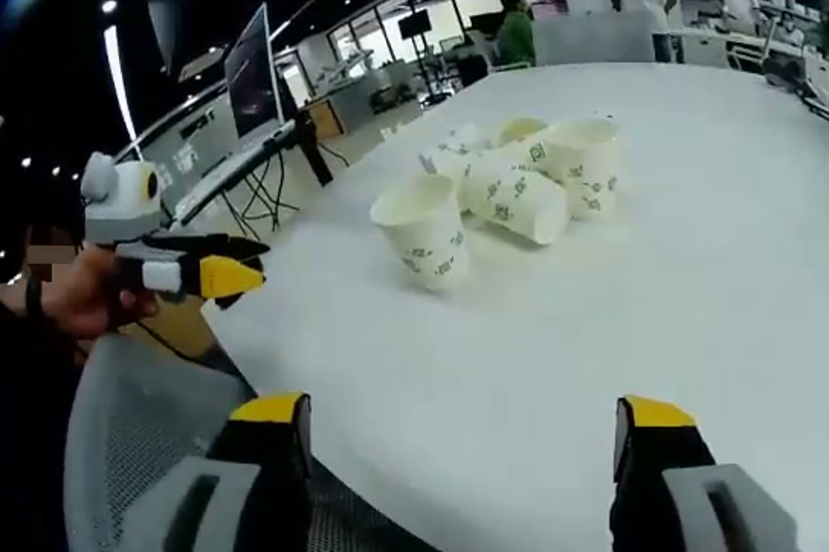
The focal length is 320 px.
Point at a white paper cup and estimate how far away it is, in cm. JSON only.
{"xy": [525, 203], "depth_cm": 26.4}
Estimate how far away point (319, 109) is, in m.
4.017
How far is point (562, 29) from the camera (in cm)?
91.2
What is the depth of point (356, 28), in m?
4.650
